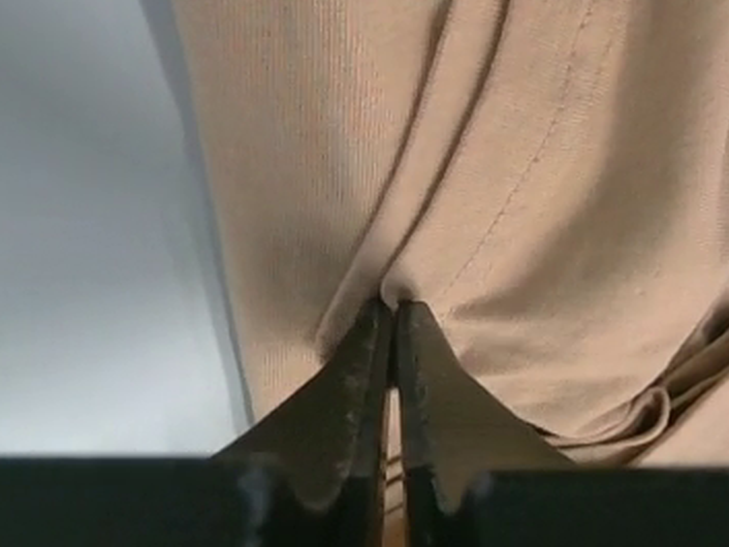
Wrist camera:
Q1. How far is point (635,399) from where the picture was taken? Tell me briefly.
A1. 0.199 meters from the camera.

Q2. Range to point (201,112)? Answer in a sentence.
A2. Point (201,112) sits about 0.124 meters away.

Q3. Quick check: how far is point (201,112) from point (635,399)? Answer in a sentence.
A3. My estimate is 0.133 meters.

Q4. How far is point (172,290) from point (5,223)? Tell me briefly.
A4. approx 0.031 meters

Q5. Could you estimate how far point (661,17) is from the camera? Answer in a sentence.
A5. It's roughly 0.140 meters from the lens.

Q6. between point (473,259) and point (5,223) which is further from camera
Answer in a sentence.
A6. Point (473,259) is the farther one.

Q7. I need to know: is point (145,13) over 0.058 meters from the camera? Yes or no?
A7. Yes.

